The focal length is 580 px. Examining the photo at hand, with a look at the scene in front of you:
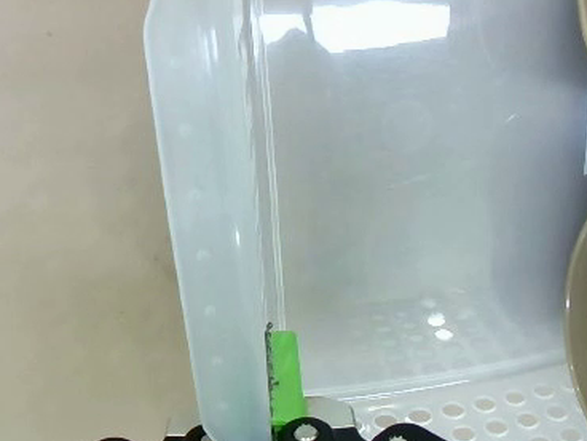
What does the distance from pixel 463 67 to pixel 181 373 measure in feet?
0.47

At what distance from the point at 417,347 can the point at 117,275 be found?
0.358ft

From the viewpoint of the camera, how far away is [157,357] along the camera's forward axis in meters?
0.20

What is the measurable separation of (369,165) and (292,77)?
3.6cm

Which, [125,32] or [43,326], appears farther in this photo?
[43,326]

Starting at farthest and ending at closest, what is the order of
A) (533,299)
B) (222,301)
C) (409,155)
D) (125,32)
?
(533,299) > (409,155) > (125,32) > (222,301)

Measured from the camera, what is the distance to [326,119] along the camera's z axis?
172 millimetres

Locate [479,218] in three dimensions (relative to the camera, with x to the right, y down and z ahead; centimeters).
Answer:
(6.3, 0.0, 18.9)

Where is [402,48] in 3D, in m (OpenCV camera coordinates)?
(0.034, -0.051, 0.167)

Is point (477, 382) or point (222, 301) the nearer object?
point (222, 301)

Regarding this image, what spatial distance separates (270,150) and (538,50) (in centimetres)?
9.3

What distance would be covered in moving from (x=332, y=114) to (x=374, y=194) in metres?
0.03

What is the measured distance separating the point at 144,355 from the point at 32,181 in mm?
73

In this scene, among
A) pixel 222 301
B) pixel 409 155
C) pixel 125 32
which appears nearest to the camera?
pixel 222 301

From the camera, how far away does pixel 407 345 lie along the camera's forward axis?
0.20 meters

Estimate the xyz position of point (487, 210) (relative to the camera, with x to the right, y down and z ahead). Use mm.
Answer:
(65, -3, 188)

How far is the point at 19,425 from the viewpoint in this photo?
210mm

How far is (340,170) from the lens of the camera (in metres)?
0.18

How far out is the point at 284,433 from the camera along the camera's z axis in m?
0.10

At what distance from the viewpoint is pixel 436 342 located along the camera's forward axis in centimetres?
20.5

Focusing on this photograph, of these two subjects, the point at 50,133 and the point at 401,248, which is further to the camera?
the point at 401,248

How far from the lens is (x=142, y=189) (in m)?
0.18

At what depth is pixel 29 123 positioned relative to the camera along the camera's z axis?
16.6 centimetres
